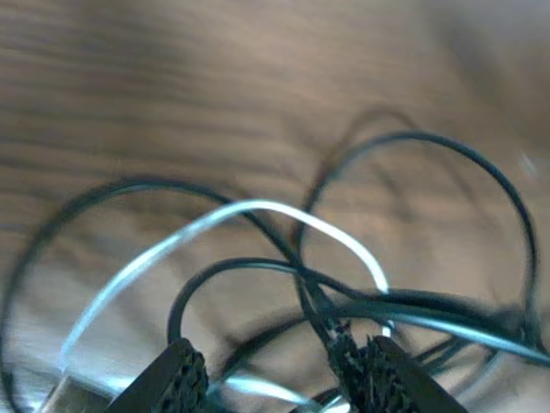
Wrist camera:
Tell me the distance from the viewpoint to the spot at pixel x=306, y=136.
(A) 24.7 cm
(B) 113.6 cm
(C) 68.3 cm
(D) 41.1 cm
(A) 24.7 cm
Now determine: the spot at pixel x=46, y=29 or the spot at pixel x=274, y=48, which is farther from the camera?
(A) the spot at pixel x=46, y=29
(B) the spot at pixel x=274, y=48
(B) the spot at pixel x=274, y=48
Camera-to-spot at pixel x=496, y=136 range?
(A) 18.4 cm
(B) 32.4 cm
(B) 32.4 cm
How far does the spot at pixel x=324, y=8 lie from the point of view of this shot?
(A) 39.0 cm
(B) 26.1 cm
(B) 26.1 cm
Give the depth of the spot at pixel x=134, y=173 relative to the camera.
(A) 20.2 cm
(B) 11.4 cm
(A) 20.2 cm
I want to know how far the spot at pixel x=331, y=196 is from the camera.
(A) 7.1 cm
(B) 25.1 cm
(C) 3.8 cm
(D) 13.4 cm
(B) 25.1 cm
Not the pixel distance, the real one: how far is the spot at pixel x=324, y=8 from the spot at pixel x=306, y=136?
(A) 8.0 cm
(B) 4.2 cm
(C) 2.2 cm
(D) 1.1 cm
(A) 8.0 cm
